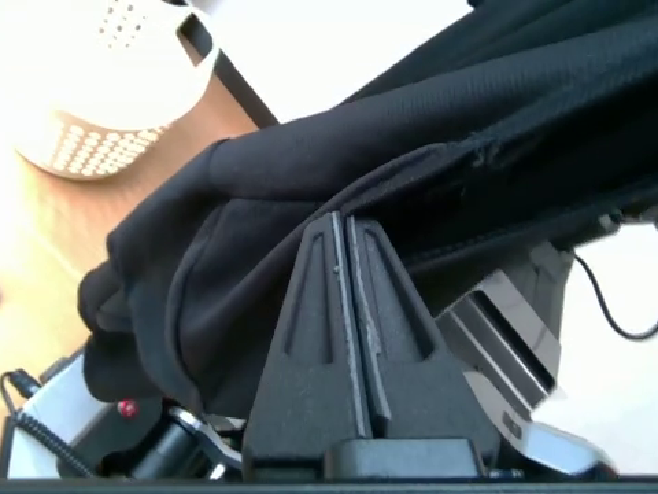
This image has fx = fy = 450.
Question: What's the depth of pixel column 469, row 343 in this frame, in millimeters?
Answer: Approximately 447 millimeters.

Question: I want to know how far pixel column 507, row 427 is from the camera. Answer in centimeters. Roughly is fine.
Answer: Approximately 41 centimeters.

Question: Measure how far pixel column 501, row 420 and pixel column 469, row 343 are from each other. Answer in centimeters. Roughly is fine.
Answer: Approximately 8 centimeters.

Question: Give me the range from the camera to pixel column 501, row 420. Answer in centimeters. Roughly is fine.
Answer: Approximately 40 centimeters.

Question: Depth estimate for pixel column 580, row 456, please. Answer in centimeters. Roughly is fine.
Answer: Approximately 40 centimeters.

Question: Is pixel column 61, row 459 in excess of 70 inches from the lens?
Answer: Nope.

